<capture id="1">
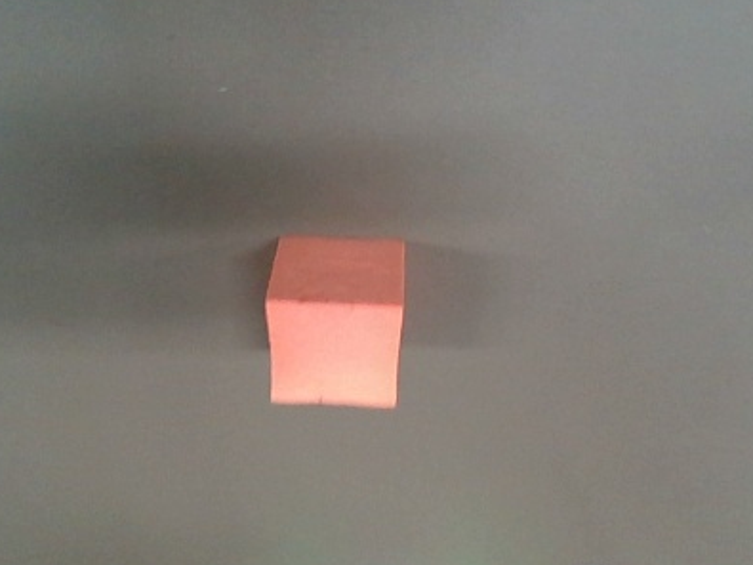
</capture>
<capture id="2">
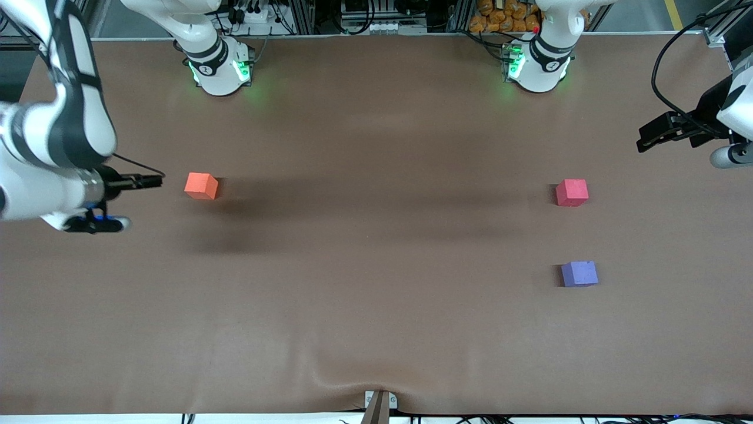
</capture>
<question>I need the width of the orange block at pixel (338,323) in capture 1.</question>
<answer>Around 6.1cm, I'd say.</answer>
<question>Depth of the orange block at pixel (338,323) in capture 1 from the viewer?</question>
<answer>Approximately 33.1cm.</answer>
